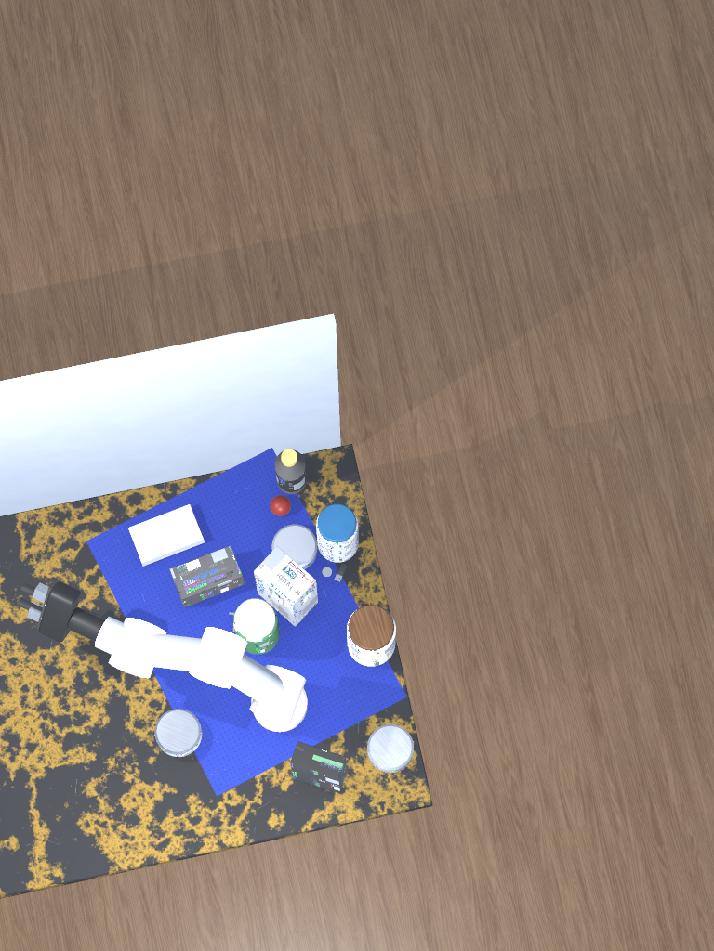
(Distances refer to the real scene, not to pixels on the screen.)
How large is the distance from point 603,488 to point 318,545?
1.03 meters

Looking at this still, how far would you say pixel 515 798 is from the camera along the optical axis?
518.9 centimetres

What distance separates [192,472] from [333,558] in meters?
0.80

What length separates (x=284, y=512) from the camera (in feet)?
15.04

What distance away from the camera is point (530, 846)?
5.16 meters

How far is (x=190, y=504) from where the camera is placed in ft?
15.16

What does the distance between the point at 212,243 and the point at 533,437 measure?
33.68 inches

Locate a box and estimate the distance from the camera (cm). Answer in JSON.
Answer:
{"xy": [166, 535], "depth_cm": 457.5}

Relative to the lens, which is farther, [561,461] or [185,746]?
[561,461]

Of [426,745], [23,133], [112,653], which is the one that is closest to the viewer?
[112,653]

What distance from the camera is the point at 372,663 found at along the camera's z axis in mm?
4500

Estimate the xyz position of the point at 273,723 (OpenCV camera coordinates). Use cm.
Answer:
(-15.2, 45.5, 446.7)

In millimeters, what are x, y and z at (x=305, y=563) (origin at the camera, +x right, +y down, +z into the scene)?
(-96, 164, 4552)

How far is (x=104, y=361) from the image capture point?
14.880ft

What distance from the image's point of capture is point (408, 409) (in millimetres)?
5432

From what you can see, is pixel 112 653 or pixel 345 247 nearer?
pixel 112 653

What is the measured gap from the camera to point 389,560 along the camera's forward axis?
210.06 inches

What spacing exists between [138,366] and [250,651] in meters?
0.57
